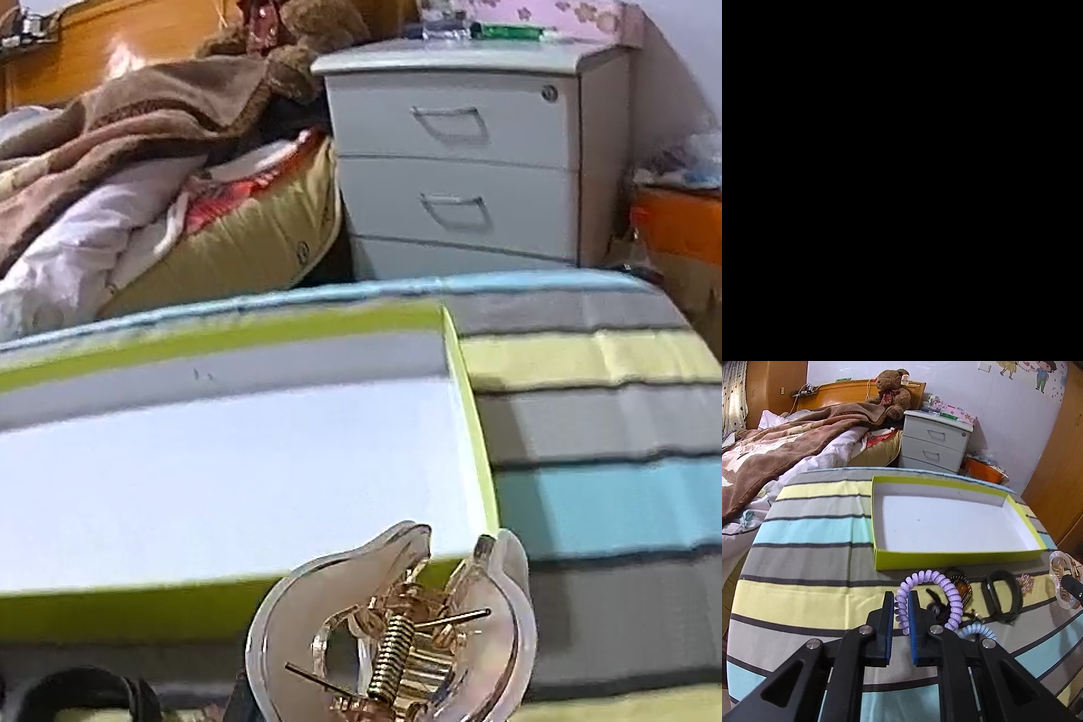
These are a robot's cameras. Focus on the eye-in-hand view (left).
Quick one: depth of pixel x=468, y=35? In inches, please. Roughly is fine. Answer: 42in
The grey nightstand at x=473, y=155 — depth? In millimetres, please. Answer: 962mm
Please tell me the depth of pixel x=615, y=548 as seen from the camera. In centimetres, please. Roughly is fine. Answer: 22cm
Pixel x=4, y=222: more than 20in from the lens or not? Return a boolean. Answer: true
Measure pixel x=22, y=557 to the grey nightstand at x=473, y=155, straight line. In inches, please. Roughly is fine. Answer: 34in
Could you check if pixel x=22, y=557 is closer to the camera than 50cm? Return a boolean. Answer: true
